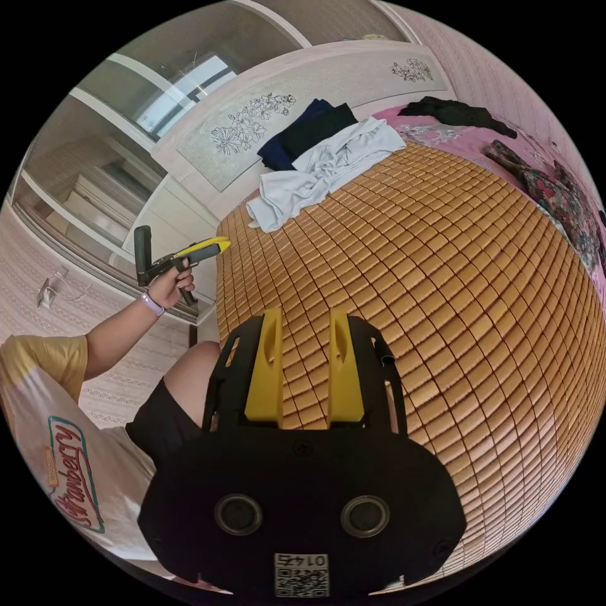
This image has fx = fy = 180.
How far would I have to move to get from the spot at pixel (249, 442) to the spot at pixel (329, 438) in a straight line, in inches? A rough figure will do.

1 inch.

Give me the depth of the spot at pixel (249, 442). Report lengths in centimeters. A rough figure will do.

4 centimeters.

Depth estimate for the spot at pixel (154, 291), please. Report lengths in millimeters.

298 millimeters.

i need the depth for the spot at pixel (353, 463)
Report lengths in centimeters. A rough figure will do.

4 centimeters.

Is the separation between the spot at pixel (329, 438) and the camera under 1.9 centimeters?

No.

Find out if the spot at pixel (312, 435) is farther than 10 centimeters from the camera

No.

